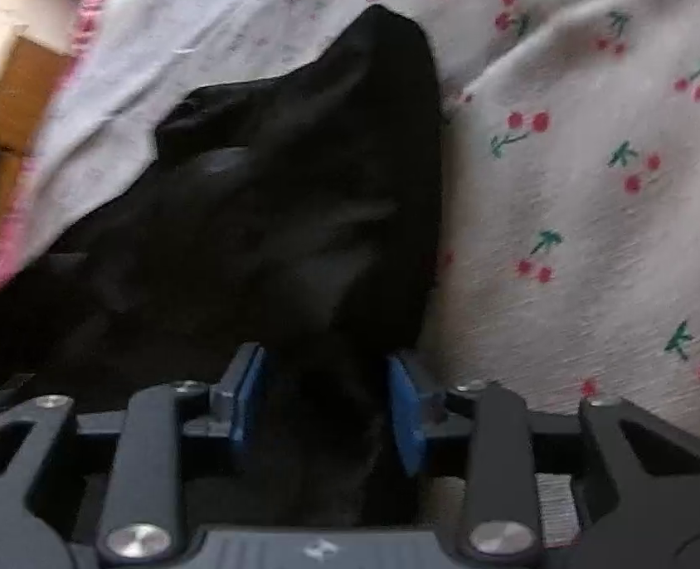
### Between point (262, 296) and point (566, 146), which is at greater depth? Format: JSON
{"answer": "point (262, 296)"}

### So how far away from us is point (218, 49) in this picture (millimetres)? No need to be exact. Format: JSON
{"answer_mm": 368}

### Identify whichever of point (631, 27) and the pants @ (294, 204) lies farther from the camera. Format: JSON
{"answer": "pants @ (294, 204)"}

### So how far away from us is point (585, 318) in this picture (millimetres)? No need to be exact. Format: JSON
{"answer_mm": 125}

### Point (662, 221): less than 50 millimetres from camera? Format: JSON
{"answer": false}

